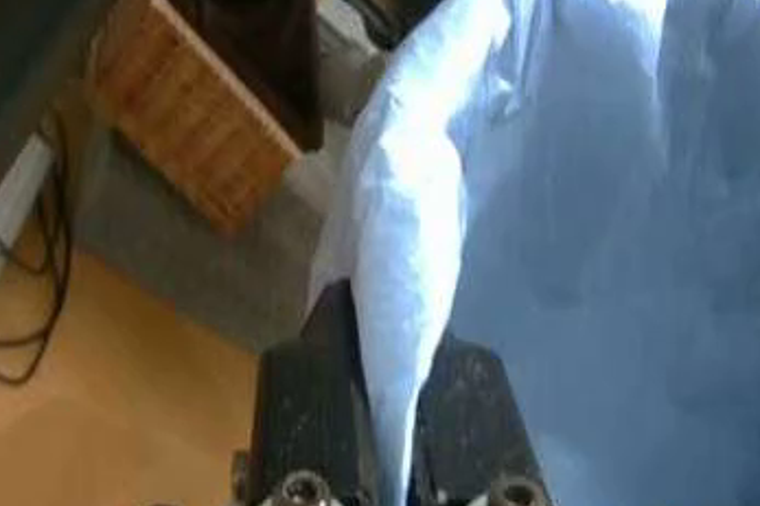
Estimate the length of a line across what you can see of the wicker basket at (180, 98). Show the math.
Actual span ≈ 18.3 cm
Edge pixels: (125, 136), (226, 67)
Span in pixels = √((226 − 125)² + (136 − 67)²) = 122 px
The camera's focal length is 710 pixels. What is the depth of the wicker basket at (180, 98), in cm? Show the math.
Depth = focal length × actual span / span in pixels = 710 × 18.3 / 122 = 106.5 cm
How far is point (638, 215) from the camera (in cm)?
18.6
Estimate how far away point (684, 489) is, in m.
0.223
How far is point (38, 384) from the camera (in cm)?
94.3
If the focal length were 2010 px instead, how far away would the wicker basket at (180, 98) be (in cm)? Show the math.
Depth = focal length × actual span / span in pixels = 2010 × 18.3 / 122 = 301.5 cm
